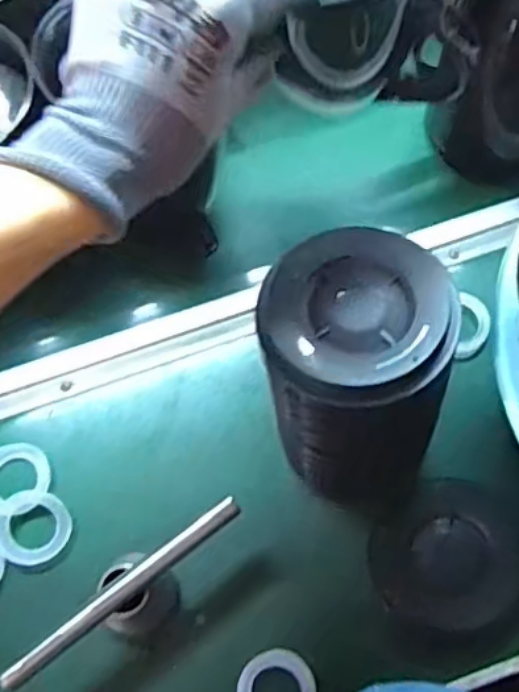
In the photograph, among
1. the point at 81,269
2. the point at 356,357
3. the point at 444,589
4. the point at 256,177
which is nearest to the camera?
the point at 356,357

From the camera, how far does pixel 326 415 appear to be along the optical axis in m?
0.579

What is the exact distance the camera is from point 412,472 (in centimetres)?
56.7

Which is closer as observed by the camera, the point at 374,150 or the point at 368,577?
the point at 368,577

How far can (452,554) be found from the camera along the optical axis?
559mm

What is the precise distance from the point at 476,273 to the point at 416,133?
0.513ft

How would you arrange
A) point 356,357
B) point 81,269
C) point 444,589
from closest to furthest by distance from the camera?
point 356,357, point 444,589, point 81,269

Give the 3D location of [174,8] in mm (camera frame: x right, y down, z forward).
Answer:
(-35, -141, 324)

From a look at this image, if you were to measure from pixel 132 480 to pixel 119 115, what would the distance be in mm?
348

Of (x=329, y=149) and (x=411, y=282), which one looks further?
(x=329, y=149)

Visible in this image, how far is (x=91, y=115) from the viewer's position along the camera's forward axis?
35.0cm

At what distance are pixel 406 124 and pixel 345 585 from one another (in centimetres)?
43.4

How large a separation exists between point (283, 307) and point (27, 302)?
28.7cm

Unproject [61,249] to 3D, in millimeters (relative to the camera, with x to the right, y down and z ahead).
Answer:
(-92, -44, 349)

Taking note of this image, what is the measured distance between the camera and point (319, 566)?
22.43 inches

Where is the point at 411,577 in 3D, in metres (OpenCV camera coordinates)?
(0.119, 0.182, 0.557)

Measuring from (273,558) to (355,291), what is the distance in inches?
9.74

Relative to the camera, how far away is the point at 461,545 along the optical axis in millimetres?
559

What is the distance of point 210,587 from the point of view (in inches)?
22.69

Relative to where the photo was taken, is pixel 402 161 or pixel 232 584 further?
pixel 402 161

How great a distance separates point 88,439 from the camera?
0.627m

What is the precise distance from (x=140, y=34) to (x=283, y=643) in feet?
1.430

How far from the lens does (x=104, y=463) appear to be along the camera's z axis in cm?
61.6
